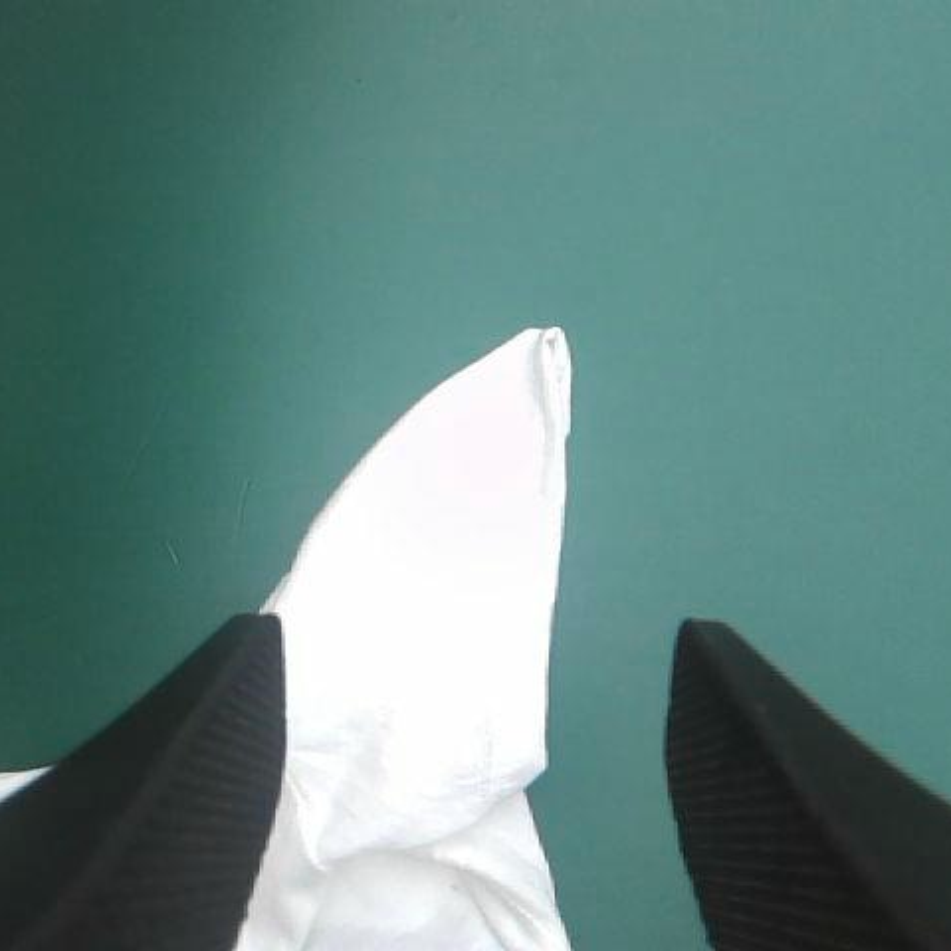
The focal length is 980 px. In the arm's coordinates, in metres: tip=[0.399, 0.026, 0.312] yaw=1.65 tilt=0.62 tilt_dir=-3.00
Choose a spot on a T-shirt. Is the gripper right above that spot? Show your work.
T-shirt: pixel (448, 577)
Where the gripper would land: (491, 685)
Gap right in the picture ≈ -0.016 m
Gap up in the picture ≈ 0.036 m
Picture right, in the arm's axes = (cos(yaw), sin(yaw)) = (cos(1.65), sin(1.65)) = (-0.079, 0.997)
Picture up, in the arm's axes = (-sin(yaw), cos(yaw)) = (-0.997, -0.079)
Move = gap right · picture right + gap up · picture up = -0.016 · (-0.079, 0.997) + 0.036 · (-0.997, -0.079) = (-0.035, -0.019) m
New position = tip + move = (0.399, 0.026) + (-0.035, -0.019) = (0.364, 0.007) m
Distance to move = √((-0.035)² + (-0.019)²) = 0.040 m
Lined up (within 0.02 m)? 0.040 ≥ 0.02, so no
